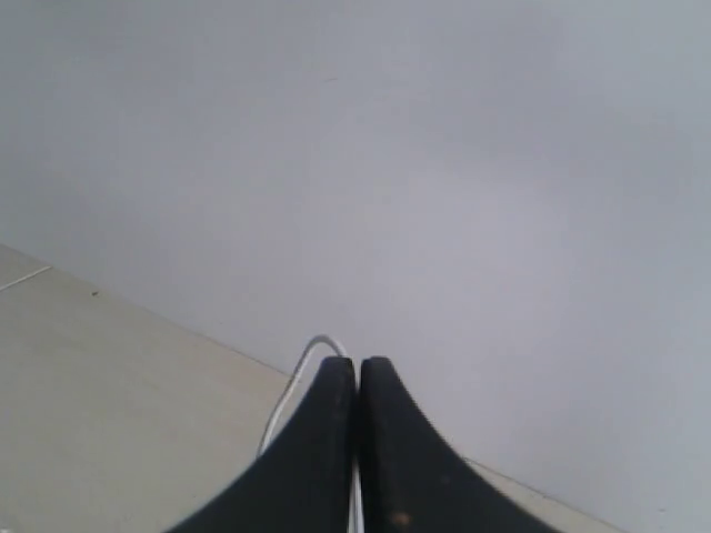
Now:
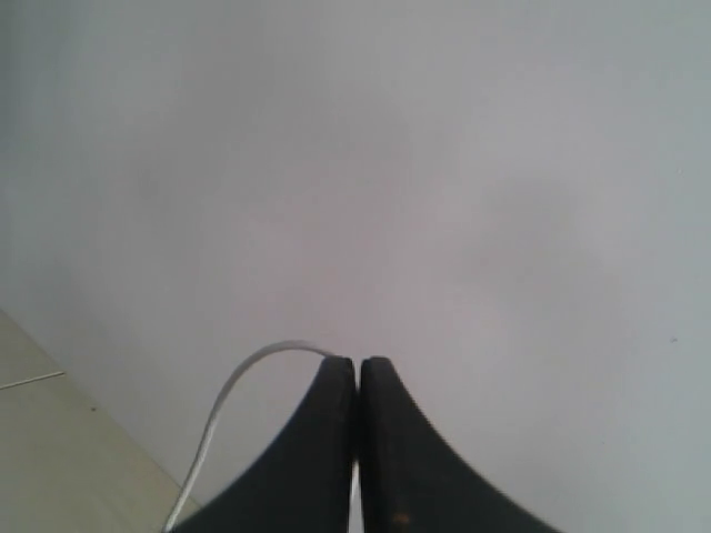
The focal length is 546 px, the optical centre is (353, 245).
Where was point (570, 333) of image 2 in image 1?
out of view
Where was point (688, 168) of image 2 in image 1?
out of view
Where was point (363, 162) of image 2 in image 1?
out of view
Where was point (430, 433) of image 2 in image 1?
on the gripper
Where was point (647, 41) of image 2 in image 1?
out of view
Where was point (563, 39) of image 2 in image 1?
out of view
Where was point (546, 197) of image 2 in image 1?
out of view
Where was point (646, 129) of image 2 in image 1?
out of view
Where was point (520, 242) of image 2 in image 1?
out of view
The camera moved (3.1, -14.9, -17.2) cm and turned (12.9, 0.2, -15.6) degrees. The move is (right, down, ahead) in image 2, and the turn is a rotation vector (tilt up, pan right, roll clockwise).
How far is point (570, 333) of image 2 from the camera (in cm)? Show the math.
Match in image 1: out of view, so can't triangulate
Depth by eye: about 49.0 cm
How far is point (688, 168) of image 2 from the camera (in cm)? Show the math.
Match in image 1: out of view, so can't triangulate
Depth by eye: about 42.5 cm
